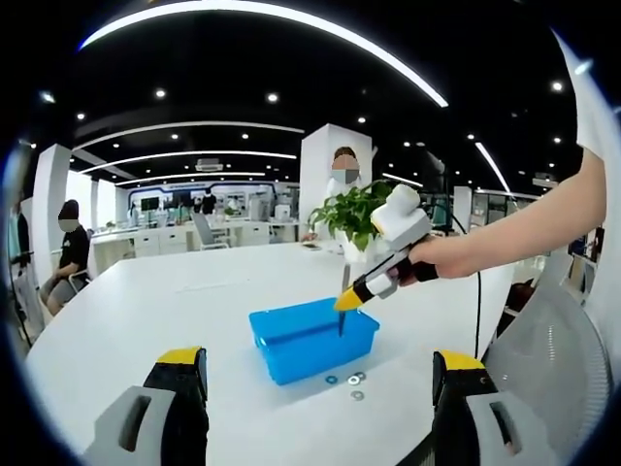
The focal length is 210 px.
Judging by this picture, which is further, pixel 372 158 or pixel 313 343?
pixel 372 158

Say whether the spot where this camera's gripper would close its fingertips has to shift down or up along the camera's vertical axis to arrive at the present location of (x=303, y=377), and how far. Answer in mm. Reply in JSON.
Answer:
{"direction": "down", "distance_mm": 105}

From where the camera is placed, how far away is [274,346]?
297mm

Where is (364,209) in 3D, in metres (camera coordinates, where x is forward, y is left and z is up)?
(0.717, -0.154, 0.156)

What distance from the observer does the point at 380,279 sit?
0.835 feet

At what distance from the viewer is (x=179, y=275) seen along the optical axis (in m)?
0.60

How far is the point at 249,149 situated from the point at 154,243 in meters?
3.17

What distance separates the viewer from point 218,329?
0.33m

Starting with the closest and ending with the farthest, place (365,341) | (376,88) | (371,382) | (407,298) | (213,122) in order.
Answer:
1. (371,382)
2. (365,341)
3. (407,298)
4. (376,88)
5. (213,122)

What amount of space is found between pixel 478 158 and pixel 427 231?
4652mm

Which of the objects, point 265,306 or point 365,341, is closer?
point 365,341

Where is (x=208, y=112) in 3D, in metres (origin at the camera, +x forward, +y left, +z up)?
(2.286, 1.788, 2.210)

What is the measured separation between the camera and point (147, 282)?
0.49 meters

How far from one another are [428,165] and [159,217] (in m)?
5.49

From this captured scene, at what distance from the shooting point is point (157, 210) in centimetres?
379.7

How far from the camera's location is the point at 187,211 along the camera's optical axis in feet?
13.50

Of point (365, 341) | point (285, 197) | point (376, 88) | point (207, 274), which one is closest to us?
point (365, 341)

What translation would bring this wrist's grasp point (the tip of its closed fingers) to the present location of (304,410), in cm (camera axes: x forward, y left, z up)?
(6.8, 2.4, -12.2)

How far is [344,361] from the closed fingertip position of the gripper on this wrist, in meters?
0.18

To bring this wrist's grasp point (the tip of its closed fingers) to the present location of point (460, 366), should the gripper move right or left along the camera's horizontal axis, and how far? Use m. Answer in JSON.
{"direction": "right", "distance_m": 0.064}

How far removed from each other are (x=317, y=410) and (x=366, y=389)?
6.9 cm

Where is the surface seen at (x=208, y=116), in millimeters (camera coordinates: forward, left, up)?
(2408, 1856, 2231)

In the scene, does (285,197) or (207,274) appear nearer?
(207,274)

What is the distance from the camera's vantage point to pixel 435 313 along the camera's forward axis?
40.8 centimetres

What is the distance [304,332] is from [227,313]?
0.18 metres

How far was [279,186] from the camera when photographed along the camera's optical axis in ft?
15.77

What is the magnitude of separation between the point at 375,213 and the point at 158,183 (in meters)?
5.88
